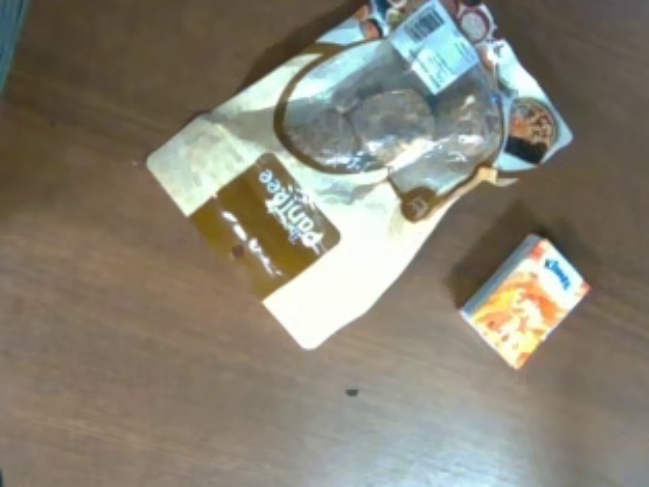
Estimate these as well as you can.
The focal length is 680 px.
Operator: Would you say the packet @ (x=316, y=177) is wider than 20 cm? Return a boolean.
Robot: False
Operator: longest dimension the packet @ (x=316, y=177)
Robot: 22.5 cm.
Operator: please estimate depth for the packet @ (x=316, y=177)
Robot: 40.8 cm.
